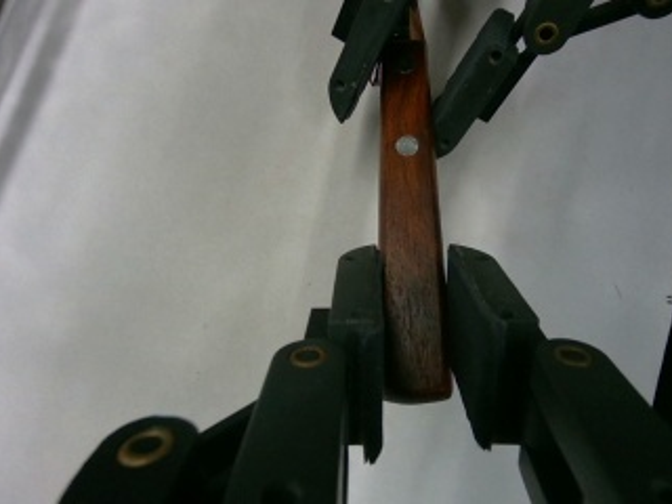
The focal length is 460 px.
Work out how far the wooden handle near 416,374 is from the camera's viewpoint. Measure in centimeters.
about 8.6 centimeters
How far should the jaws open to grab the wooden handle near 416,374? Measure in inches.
about 0.5 inches
